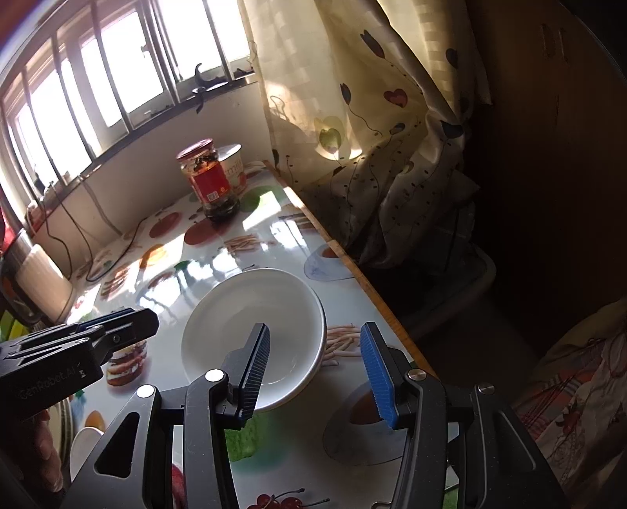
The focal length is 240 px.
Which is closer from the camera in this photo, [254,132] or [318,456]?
[318,456]

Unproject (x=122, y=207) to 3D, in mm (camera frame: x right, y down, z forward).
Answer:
(-524, -162, 495)

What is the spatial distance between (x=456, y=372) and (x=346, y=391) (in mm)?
651

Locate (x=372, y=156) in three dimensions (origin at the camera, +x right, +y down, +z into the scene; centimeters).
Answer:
(11.4, -20.9, 41.8)

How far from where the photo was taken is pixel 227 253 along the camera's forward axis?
319 mm

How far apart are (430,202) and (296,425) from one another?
41.8 centimetres

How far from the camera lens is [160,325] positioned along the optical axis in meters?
0.25

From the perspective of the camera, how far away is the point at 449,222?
19.89 inches

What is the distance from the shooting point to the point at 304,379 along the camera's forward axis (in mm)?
126

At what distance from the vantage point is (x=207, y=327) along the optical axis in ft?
0.57

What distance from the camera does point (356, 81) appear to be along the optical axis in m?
0.38

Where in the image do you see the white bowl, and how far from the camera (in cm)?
(225, 320), 18.0 cm

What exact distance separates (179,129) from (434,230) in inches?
25.87

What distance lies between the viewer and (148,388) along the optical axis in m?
0.06

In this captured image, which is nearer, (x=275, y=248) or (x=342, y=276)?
(x=342, y=276)

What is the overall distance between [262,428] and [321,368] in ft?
0.23

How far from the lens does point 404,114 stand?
1.264 ft

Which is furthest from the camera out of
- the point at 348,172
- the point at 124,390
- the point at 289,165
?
the point at 289,165
